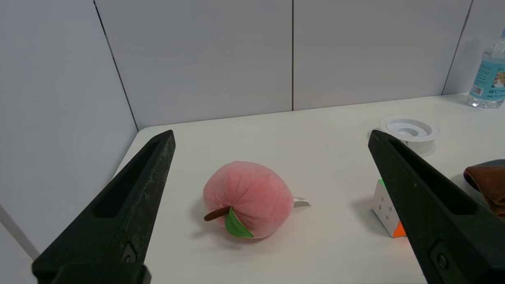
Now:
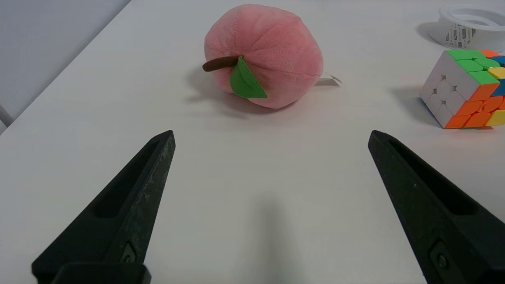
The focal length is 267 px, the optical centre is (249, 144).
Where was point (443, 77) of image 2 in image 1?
[382, 199]
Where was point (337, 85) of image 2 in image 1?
[309, 205]
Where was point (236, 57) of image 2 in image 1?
[227, 208]
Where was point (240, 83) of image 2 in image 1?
[233, 228]
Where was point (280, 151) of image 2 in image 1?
[270, 278]
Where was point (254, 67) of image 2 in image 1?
[242, 215]
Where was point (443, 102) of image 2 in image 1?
[387, 217]
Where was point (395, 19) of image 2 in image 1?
[349, 127]
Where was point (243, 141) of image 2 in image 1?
[240, 272]
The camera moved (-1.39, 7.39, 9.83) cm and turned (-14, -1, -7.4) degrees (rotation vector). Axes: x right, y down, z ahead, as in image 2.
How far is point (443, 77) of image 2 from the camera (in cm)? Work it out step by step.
In image 1: (382, 199)
Lens distortion: small
Without the rotation = (382, 199) rotated by (14, 1, 7.4) degrees = (380, 150)
Disparity in y = 150 - 77 = 73 px
Pixels from centre = 150 - 144 = 6 px
Depth = (focal length * move down - pixels from centre * move ahead) / disparity = (267 * 7.39 - 6 * 9.83) / 73 = (1973.13 - 58.98) / 73 = 1914.15 / 73 = 26.2 cm
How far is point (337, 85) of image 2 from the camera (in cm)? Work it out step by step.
In image 1: (309, 205)
Lens distortion: small
Without the rotation = (309, 205) rotated by (14, 1, 7.4) degrees = (308, 146)
Disparity in y = 146 - 85 = 61 px
Pixels from centre = 146 - 144 = 2 px
Depth = (focal length * move down - pixels from centre * move ahead) / disparity = (267 * 7.39 - 2 * 9.83) / 61 = (1973.13 - 19.66) / 61 = 1953.47 / 61 = 32.0 cm
